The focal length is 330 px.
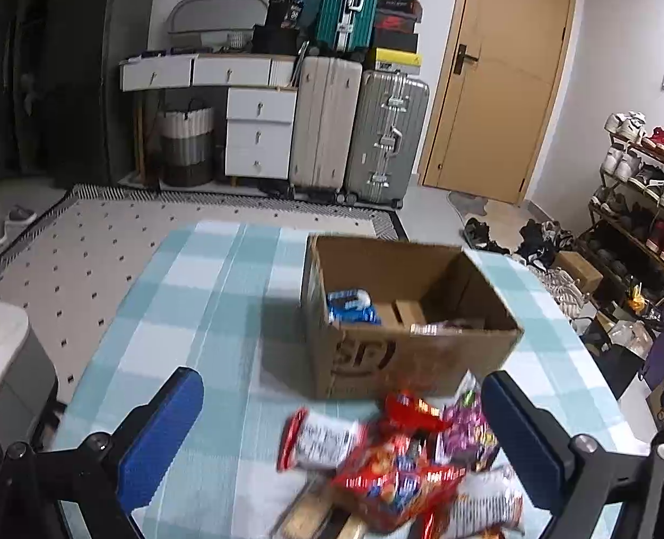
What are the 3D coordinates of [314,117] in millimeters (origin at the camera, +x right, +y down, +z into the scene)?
(-93, -758, 1548)

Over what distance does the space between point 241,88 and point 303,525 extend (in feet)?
5.646

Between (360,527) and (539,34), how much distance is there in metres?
2.736

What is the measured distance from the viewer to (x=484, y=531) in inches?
6.86

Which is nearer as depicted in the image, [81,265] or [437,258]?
[437,258]

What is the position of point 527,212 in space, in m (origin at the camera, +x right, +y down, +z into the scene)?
(1.553, -0.459, 2.303)

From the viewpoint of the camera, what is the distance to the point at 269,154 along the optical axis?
1.670 meters

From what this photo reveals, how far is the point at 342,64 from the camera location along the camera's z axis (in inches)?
54.79

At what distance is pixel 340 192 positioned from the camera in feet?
5.920

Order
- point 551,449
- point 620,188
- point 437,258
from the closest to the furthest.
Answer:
point 551,449, point 437,258, point 620,188

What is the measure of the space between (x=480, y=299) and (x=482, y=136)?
7.138ft

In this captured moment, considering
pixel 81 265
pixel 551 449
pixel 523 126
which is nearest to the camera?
pixel 551 449

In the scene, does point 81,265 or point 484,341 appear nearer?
point 484,341

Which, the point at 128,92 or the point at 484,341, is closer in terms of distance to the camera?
the point at 484,341

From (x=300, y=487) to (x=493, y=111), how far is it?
96.01 inches

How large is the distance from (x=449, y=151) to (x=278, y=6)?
1.478 meters

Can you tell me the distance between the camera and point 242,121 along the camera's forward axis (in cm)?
155.5

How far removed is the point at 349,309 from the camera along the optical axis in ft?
1.234

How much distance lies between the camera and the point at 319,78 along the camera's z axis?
143.0cm

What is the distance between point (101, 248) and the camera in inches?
46.42

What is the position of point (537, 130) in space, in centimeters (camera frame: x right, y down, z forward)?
(153.6, -105.4, 200.6)

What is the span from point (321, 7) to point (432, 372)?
5.532 ft

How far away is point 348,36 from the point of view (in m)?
1.345
